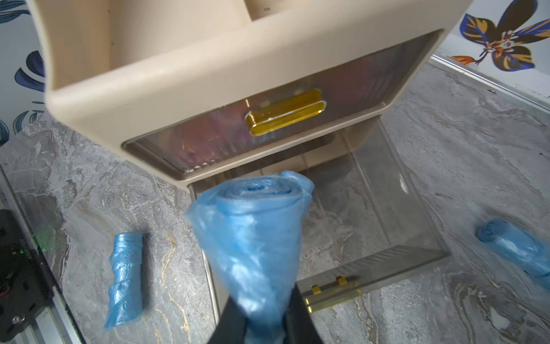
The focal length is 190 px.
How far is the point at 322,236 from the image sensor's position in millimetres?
286

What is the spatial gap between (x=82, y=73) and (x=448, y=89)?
499 millimetres

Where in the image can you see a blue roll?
(253, 235)

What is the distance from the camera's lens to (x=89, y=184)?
1.156ft

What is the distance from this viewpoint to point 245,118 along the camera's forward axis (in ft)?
0.405

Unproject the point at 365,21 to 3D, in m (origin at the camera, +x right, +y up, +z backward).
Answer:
(0.046, 0.064, -0.089)

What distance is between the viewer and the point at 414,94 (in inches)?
13.78

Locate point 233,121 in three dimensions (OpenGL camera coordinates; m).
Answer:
(-0.021, 0.028, -0.123)

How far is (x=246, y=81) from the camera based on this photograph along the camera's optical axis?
95 mm

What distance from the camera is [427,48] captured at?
0.390ft

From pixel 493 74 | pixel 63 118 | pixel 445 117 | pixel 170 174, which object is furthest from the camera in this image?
pixel 493 74

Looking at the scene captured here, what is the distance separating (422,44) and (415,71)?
1.9cm

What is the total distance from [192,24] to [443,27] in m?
0.145

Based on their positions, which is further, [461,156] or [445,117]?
[445,117]

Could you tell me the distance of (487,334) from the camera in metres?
0.232

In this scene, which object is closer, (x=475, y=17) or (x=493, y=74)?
(x=475, y=17)

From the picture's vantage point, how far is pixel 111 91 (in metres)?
0.082

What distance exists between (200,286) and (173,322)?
5.4cm
